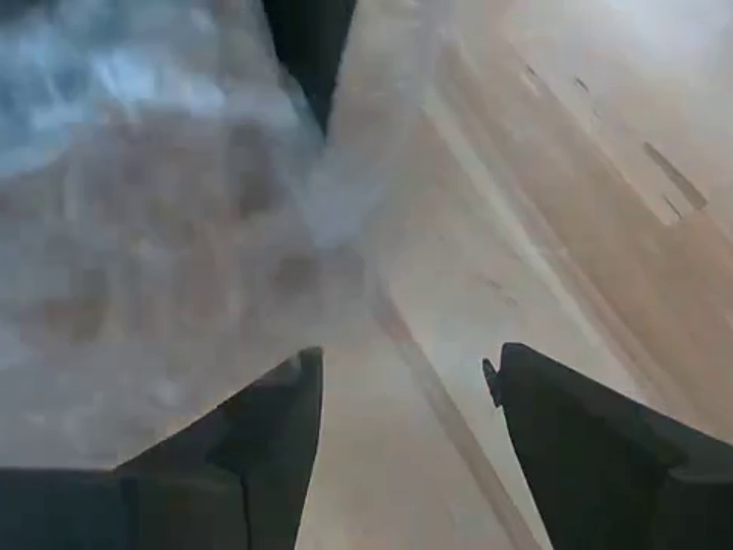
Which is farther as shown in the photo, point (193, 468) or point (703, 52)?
point (703, 52)

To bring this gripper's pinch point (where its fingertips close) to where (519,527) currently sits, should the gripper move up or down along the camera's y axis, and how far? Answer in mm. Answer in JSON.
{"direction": "down", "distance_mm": 48}

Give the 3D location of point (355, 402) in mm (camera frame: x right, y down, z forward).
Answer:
(-3, 37, 143)

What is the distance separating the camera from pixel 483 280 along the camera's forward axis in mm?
154

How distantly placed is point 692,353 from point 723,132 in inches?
3.12

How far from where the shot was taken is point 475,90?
0.577 ft

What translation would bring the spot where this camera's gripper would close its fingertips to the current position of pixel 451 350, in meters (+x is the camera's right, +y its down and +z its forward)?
(0.016, 0.003, 0.038)

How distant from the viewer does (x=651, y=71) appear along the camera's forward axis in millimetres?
177

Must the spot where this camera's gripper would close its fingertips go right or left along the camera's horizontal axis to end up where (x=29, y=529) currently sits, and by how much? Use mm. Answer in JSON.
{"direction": "left", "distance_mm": 33}

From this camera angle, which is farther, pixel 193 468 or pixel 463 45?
pixel 463 45

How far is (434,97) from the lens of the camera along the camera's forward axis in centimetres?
17.6

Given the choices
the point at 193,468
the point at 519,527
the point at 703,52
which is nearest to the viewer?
the point at 193,468

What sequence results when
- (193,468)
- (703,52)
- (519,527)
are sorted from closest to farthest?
(193,468) → (519,527) → (703,52)

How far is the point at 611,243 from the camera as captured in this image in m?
0.16

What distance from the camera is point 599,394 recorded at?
0.08 meters

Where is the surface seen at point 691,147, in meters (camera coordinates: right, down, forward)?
(0.109, -0.043, 0.167)

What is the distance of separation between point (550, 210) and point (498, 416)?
68 millimetres

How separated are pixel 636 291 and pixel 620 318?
0.01m

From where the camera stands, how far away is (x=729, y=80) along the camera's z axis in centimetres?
17.5

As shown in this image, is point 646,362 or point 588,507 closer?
point 588,507

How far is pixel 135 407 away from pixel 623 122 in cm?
18.3

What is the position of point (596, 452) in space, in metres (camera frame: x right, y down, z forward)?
(0.033, 0.025, 0.070)

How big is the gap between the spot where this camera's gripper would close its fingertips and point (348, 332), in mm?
43

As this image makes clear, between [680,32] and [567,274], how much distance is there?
107 millimetres

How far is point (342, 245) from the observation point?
158 millimetres

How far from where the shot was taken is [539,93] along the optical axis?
0.574 feet

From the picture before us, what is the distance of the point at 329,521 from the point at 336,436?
0.88 inches
